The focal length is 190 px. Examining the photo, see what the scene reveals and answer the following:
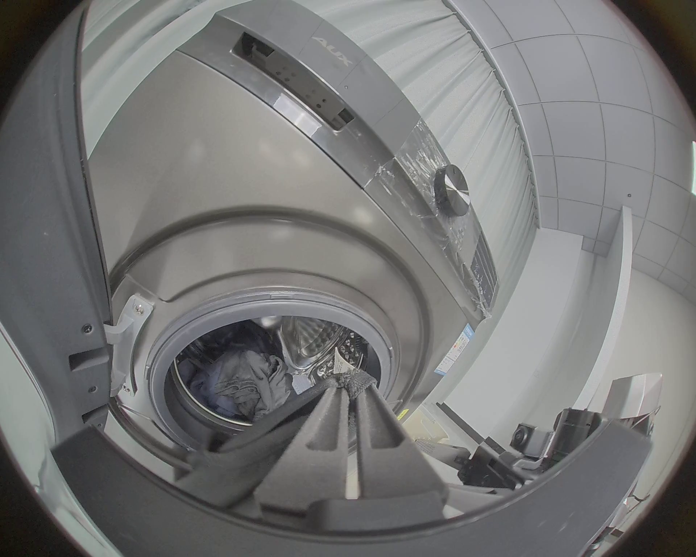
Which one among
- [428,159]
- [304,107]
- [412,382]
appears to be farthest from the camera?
[412,382]

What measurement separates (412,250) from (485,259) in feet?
0.62

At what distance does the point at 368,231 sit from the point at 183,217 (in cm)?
14.7

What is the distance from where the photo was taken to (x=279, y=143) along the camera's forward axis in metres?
0.11

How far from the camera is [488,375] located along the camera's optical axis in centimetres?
172.0

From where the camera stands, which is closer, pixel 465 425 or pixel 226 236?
pixel 226 236

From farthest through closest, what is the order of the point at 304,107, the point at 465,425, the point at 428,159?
the point at 465,425, the point at 428,159, the point at 304,107

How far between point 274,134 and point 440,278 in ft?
0.76

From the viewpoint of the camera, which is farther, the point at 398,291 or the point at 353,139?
the point at 398,291

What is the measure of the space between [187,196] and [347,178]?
120 millimetres

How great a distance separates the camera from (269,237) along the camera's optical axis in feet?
0.46

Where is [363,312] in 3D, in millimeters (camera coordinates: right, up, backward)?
(19, -37, -196)

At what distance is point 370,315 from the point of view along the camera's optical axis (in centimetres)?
20.4

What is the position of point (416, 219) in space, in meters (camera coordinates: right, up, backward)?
(0.071, 0.059, -0.177)

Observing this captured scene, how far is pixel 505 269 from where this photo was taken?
158.4cm

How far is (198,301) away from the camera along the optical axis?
127 millimetres

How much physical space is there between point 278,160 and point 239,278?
9.6cm

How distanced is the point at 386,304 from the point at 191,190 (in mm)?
211

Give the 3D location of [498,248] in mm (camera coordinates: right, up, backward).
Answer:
(1365, 259, -1387)

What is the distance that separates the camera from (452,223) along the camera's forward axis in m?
0.20

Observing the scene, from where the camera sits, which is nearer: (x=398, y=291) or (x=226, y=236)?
(x=226, y=236)

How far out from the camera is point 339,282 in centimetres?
18.0

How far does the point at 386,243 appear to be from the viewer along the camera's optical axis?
176 mm
